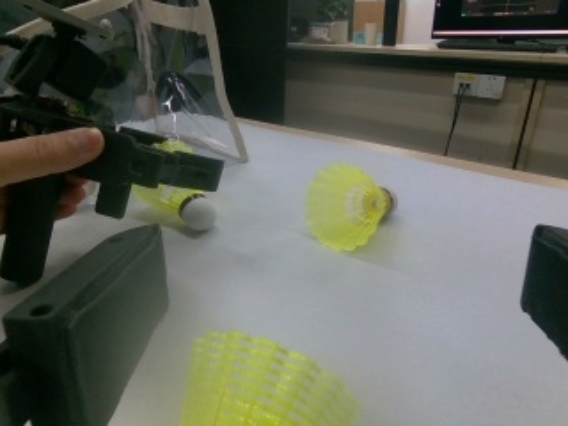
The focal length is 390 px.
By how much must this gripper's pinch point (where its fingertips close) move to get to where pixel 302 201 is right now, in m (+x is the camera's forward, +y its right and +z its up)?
(0.253, 0.002, 0.017)

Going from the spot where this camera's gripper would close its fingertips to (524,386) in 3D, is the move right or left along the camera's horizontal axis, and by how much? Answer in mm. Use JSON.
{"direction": "right", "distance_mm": 96}

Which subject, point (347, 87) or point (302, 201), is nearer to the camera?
point (302, 201)

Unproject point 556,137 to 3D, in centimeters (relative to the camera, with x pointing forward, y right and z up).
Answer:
(127.3, 95.0, 26.3)

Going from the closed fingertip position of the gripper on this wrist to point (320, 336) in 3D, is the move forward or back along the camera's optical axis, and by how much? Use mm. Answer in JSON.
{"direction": "forward", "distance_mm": 95}

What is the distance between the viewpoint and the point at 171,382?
183 mm

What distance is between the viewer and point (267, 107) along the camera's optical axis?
59.24 inches

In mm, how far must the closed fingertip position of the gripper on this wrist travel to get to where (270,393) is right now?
54

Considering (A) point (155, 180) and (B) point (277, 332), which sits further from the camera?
(A) point (155, 180)

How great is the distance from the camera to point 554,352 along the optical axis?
18.9cm

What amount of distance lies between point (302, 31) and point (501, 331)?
6.954ft

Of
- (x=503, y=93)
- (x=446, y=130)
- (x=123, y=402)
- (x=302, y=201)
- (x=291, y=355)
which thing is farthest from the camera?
(x=446, y=130)

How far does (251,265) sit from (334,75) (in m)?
1.57

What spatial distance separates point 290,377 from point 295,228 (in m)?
0.20

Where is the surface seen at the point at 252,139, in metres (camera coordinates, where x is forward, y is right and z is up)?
(0.559, -0.043, 0.106)

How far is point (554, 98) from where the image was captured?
123.5 centimetres

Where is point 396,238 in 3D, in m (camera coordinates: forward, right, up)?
(0.299, 0.089, -0.020)

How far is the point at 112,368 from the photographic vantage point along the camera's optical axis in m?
0.07

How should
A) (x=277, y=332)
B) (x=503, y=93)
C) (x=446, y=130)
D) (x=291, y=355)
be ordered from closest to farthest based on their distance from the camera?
(x=291, y=355) → (x=277, y=332) → (x=503, y=93) → (x=446, y=130)

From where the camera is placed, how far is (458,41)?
5.219 ft

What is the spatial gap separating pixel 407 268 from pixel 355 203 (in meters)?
0.07

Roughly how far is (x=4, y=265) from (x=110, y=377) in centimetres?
22.3

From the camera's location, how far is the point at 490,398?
16.7 cm

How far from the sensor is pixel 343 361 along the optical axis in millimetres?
191

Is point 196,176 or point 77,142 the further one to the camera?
point 196,176

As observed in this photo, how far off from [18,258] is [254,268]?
0.14m

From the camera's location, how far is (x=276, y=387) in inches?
4.75
